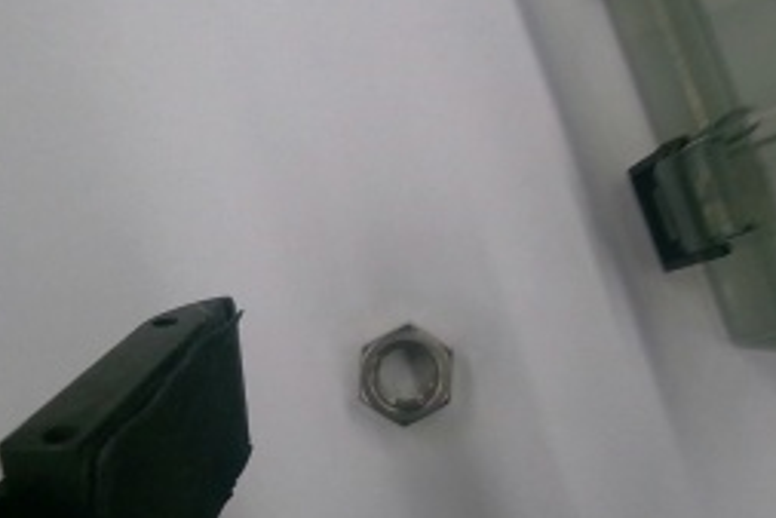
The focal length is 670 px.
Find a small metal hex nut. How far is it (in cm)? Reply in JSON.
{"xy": [409, 341], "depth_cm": 15.1}
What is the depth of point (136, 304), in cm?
15.4
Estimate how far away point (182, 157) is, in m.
0.156
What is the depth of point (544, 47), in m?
0.164
